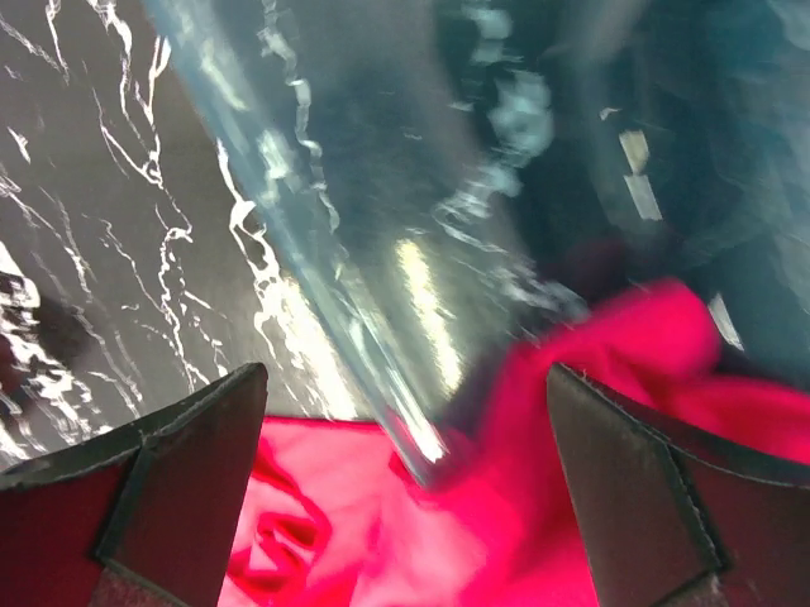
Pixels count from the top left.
[request] Does the cloth at pixel column 338, row 530 lie left or right of the jaws?
[reply] left
[request] How far ahead of your fingertips is the cloth at pixel column 338, row 530, counting only the way the gripper faces?
[reply] 0.7 centimetres
